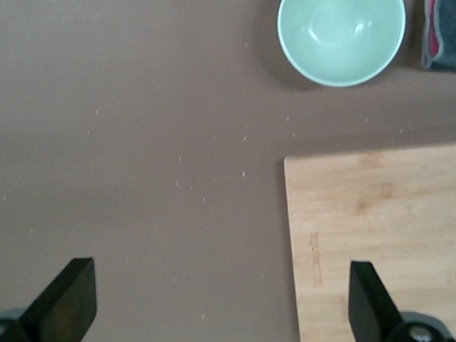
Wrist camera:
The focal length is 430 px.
What's the distance from the claw tips to the cutting board seen at <404, 209> (inches)? Just the number. -> 14.3
